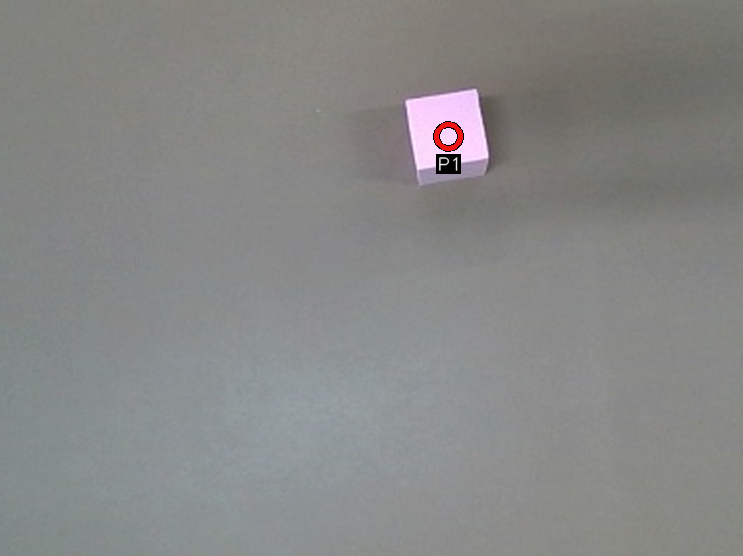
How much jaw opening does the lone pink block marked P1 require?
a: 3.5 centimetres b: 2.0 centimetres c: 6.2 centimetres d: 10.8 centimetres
c

